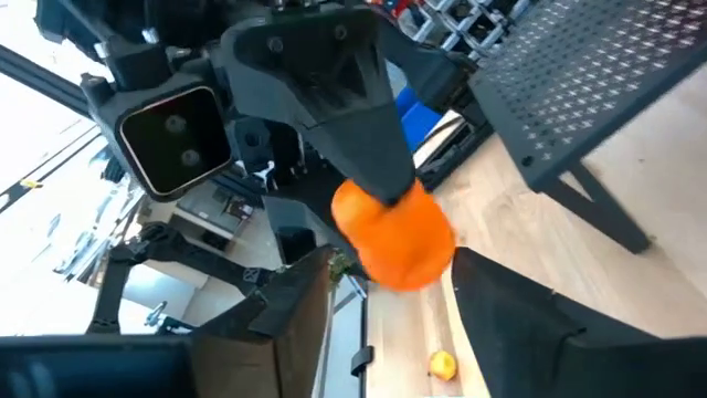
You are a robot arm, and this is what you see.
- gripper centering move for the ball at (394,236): right: 1 mm, up: 8 mm
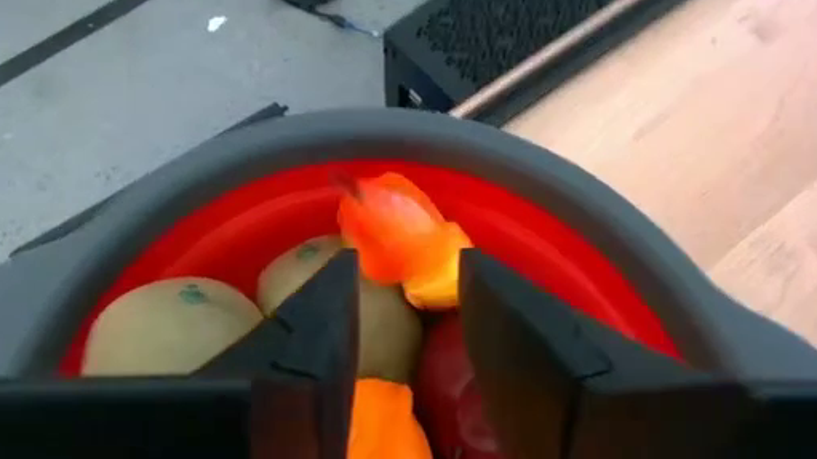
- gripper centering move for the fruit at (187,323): left: 54 mm, down: 25 mm
